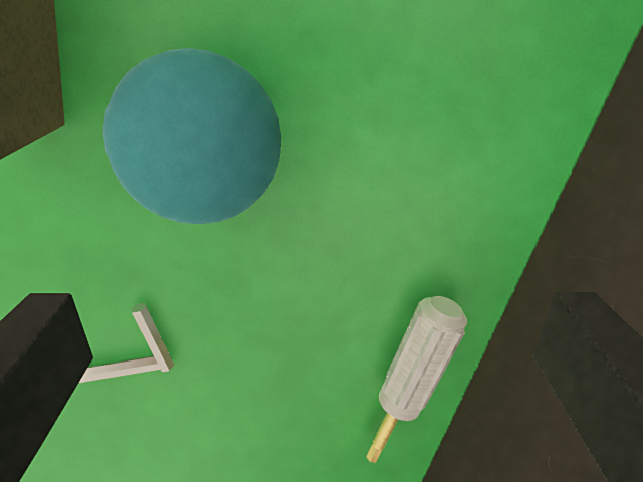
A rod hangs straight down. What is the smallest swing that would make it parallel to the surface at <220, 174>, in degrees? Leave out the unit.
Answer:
67
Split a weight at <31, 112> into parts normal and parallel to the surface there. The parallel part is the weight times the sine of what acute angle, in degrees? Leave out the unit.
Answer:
90
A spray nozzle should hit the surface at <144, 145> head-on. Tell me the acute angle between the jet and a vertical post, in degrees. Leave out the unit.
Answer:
23
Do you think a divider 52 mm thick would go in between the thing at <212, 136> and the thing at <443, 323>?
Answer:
Yep.
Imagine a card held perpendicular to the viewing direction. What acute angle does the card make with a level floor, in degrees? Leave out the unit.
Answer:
29
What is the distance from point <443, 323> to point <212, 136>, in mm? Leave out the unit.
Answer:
106
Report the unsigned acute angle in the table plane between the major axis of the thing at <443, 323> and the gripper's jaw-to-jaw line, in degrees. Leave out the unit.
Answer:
76
